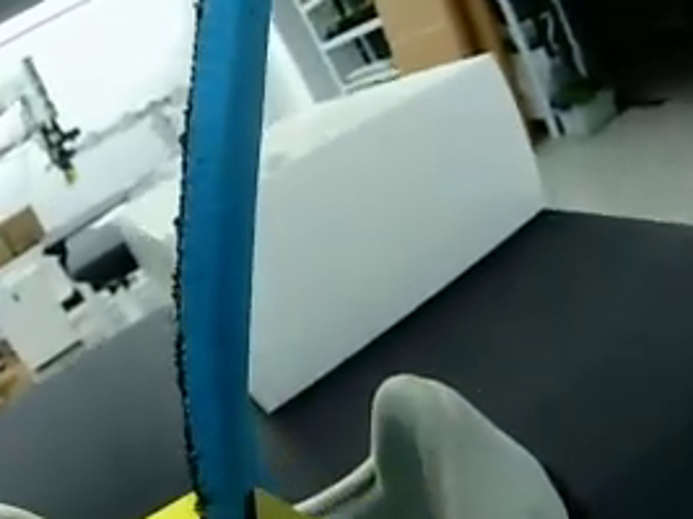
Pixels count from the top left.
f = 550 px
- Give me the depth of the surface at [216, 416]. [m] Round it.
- 0.08 m.
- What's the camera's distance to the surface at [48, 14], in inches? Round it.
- 155 in.
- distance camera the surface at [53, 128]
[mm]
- 1427 mm.
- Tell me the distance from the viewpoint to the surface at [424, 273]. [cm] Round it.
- 41 cm.
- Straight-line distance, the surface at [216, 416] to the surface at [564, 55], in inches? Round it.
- 143 in.
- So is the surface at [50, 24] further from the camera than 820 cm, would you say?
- No.
